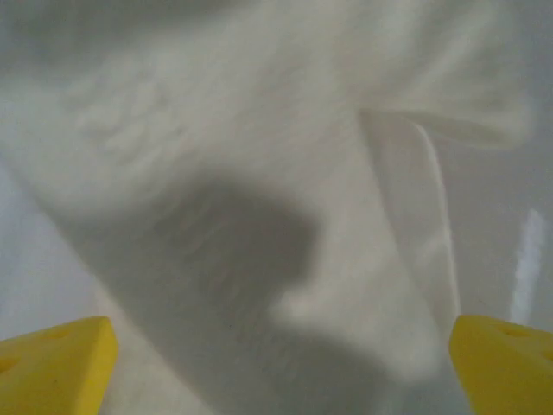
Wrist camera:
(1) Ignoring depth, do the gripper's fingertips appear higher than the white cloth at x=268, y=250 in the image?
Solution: no
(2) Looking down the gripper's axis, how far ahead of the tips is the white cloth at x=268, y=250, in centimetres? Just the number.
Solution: 4.1
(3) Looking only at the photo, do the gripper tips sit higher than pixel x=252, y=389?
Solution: yes
